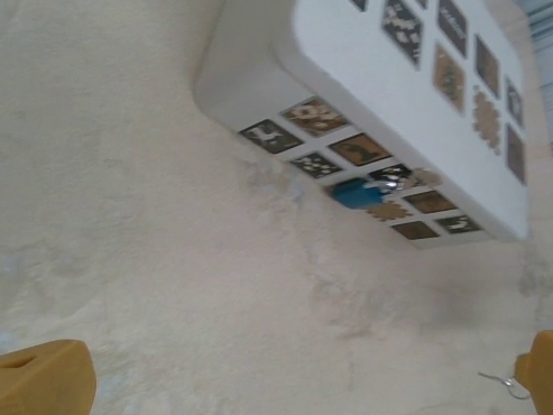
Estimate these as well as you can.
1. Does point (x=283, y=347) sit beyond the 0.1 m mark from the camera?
yes
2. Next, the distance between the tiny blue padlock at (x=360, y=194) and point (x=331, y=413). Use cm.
13.5 cm
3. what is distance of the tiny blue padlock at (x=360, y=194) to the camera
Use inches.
10.9 in
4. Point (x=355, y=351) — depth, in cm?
29.0 cm
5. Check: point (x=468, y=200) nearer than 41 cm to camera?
yes
